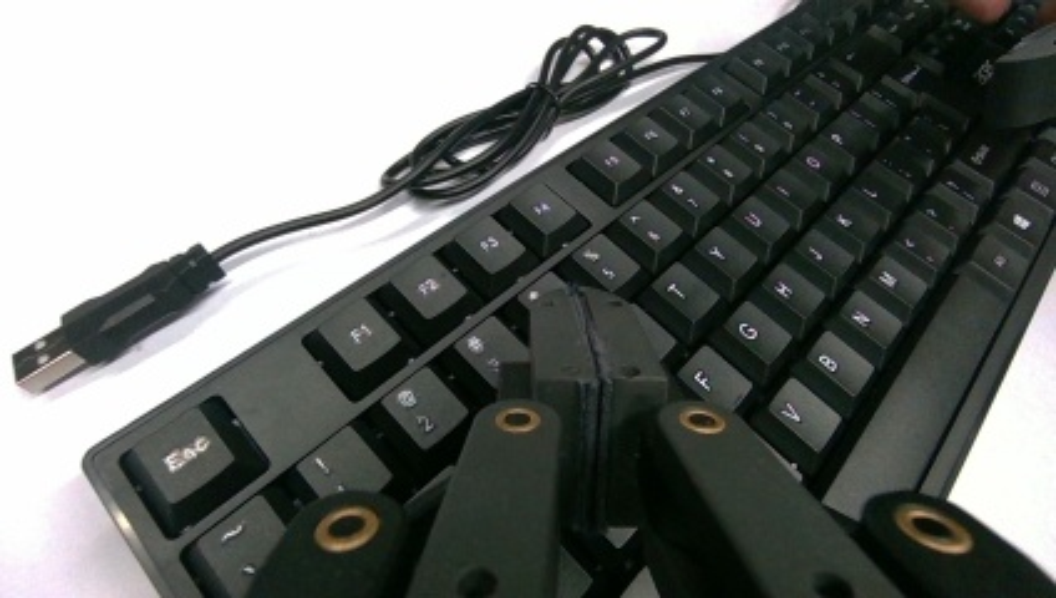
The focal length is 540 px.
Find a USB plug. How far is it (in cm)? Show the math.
Pixel: (115, 317)
Endpoints: (100, 297), (131, 342)
Size in pixels = √((131 − 100)² + (342 − 297)²) = 55 px
Physical size ≈ 1.3 cm
Depth = focal length × physical size / size in pixels = 540 × 1.3 / 55 = 12.8 cm
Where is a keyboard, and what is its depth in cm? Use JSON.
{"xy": [798, 205], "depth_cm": 15.9}
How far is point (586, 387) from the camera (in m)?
0.08
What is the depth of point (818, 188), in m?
0.17
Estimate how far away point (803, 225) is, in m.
0.16
